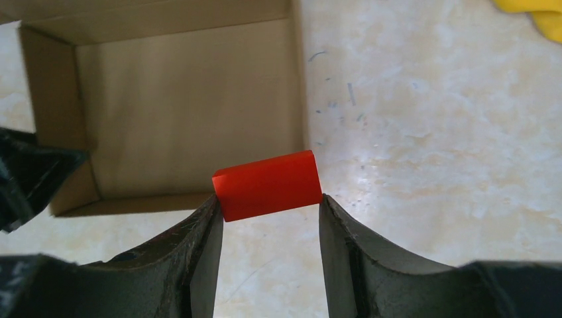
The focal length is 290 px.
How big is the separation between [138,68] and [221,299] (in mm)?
282

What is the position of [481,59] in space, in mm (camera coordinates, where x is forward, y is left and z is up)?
(290, -205, 104)

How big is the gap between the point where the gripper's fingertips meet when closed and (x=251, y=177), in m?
0.020

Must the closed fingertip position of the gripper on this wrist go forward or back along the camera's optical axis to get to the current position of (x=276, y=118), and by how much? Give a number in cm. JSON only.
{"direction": "forward", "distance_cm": 16.3}

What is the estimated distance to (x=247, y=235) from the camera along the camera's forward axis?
0.329 m

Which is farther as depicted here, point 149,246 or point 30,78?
point 30,78

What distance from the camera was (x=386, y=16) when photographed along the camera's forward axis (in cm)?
29.3

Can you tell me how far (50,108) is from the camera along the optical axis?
282mm

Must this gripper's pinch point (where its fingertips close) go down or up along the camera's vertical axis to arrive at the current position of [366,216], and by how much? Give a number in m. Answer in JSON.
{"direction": "down", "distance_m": 0.041}

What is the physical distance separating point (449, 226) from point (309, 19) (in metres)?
0.268

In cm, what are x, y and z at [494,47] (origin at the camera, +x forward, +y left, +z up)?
(28.8, -21.7, 11.6)

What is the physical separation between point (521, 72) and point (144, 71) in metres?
0.398

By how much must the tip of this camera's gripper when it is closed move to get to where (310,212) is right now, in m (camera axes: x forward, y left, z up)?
(0.172, -0.037, -0.038)

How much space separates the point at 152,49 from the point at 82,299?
0.329m

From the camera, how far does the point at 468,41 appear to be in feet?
0.949

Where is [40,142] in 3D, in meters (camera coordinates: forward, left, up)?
(0.268, 0.228, 0.018)

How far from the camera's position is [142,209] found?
30.0cm

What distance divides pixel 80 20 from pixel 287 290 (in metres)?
0.353

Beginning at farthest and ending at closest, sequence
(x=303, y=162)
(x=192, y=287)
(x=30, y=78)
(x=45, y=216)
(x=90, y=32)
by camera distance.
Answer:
(x=45, y=216) > (x=90, y=32) > (x=30, y=78) > (x=303, y=162) > (x=192, y=287)

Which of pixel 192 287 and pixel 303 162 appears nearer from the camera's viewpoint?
pixel 192 287

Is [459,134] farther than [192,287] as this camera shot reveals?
Yes

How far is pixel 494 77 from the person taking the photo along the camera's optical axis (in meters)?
0.291

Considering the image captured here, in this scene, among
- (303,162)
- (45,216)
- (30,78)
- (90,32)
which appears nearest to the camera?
(303,162)

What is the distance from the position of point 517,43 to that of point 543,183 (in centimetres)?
14.7

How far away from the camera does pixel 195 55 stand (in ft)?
1.022

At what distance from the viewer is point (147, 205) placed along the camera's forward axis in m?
0.309

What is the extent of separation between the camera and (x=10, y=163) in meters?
0.214
